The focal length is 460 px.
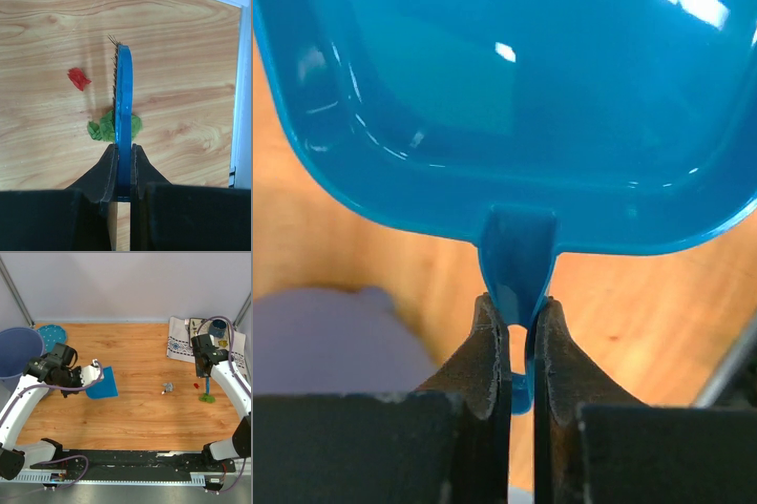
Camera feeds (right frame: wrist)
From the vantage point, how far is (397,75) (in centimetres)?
11.7

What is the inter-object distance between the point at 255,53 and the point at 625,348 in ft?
1.156

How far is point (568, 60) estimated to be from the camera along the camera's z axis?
11.0 cm

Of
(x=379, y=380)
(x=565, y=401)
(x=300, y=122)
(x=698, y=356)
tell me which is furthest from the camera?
(x=698, y=356)

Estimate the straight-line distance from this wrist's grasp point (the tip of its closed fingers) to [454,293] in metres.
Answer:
0.234

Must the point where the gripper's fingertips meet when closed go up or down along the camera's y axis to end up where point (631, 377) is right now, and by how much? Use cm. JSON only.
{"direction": "down", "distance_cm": 8.8}

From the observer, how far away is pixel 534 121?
118 mm

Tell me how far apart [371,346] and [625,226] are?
26.9 centimetres

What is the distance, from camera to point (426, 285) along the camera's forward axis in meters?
0.380

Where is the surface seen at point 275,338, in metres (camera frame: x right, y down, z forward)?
(-0.149, 0.056, 0.301)

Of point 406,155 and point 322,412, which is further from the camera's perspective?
point 406,155

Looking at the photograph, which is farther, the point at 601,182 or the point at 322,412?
the point at 601,182

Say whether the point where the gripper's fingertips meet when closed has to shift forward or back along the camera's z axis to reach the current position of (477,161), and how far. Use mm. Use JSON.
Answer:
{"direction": "back", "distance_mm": 24}

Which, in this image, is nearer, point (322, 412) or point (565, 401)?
point (322, 412)

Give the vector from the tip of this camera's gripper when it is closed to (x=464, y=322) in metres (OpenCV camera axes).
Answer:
(-0.041, 0.042, 0.240)

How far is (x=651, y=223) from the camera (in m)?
0.112

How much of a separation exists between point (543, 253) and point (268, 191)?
325 mm

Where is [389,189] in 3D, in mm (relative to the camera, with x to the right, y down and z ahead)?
(-30, -16, 122)

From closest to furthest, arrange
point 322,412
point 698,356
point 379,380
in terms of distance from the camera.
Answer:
point 322,412
point 379,380
point 698,356

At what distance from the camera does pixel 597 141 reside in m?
0.118

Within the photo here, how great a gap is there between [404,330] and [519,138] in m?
0.290

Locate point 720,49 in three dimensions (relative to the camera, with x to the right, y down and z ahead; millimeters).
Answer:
(50, -47, 102)

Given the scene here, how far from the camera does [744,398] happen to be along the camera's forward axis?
0.354 m

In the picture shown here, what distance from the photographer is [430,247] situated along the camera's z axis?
36.3cm

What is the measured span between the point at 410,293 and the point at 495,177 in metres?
0.278

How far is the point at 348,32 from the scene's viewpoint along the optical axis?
111 mm

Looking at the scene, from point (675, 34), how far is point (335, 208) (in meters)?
0.315
